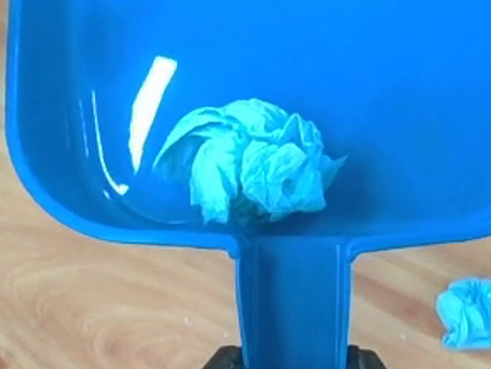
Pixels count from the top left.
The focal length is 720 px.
### Looking at the picture, what's the actual width of the crumpled scrap?
3.3 centimetres

### How far is the crumpled scrap from me, looking through this camera?
13.9 centimetres

